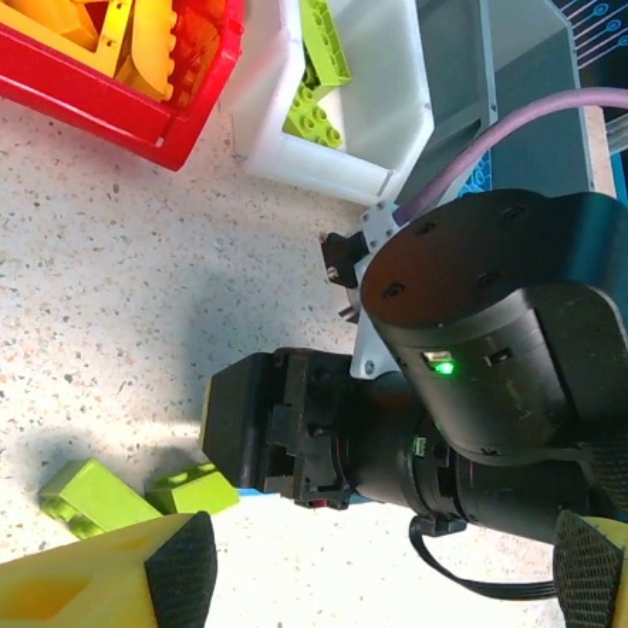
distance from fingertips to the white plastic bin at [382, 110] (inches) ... 14.5
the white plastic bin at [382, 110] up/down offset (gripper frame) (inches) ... up: 1.6
